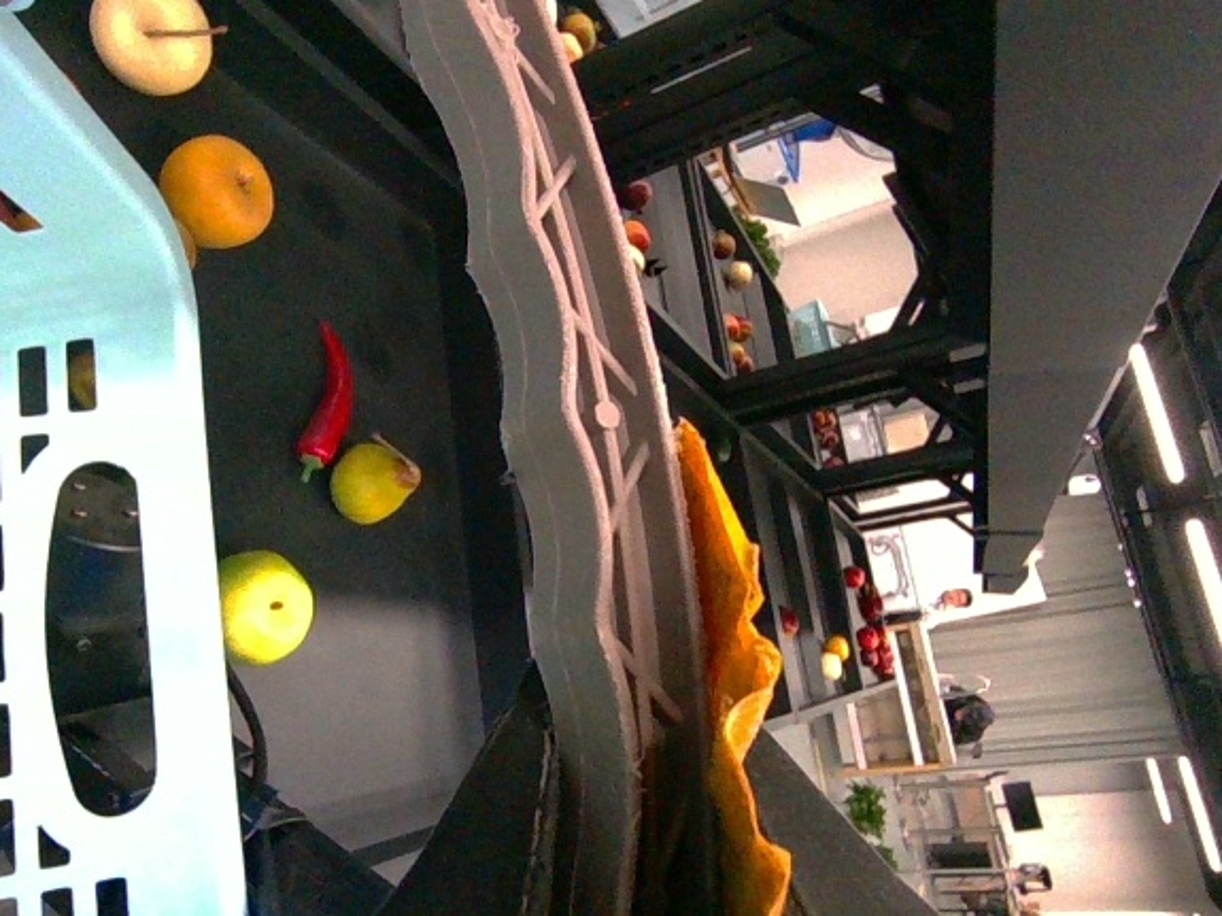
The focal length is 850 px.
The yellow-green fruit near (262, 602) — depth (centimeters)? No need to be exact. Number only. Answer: 57
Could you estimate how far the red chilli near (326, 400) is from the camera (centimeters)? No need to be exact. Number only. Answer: 75
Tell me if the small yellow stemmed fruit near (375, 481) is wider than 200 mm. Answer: Nope
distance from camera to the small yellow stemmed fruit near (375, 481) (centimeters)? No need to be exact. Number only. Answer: 73
